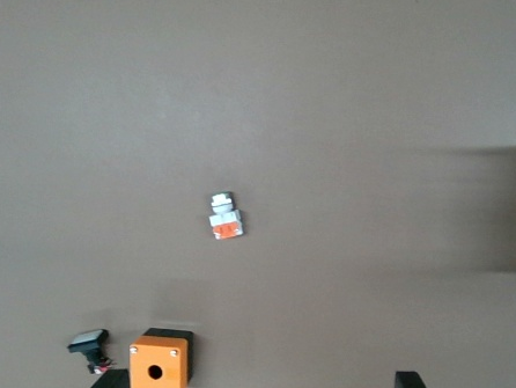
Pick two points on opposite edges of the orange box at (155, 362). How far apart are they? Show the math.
Physical size ≈ 8.5 cm
Edge pixels: (130, 361), (191, 365)
Apparent size = √((191 - 130)² + (365 - 361)²) = 61 px
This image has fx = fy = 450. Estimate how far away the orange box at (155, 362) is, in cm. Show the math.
Depth = focal length · physical size / apparent size = 450 · 8.5 / 61 = 62.7 cm
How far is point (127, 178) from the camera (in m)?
0.647
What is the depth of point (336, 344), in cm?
66.0
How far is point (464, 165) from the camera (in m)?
0.607
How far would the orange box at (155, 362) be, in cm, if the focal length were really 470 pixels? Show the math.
Depth = focal length · physical size / apparent size = 470 · 8.5 / 61 = 65.5 cm
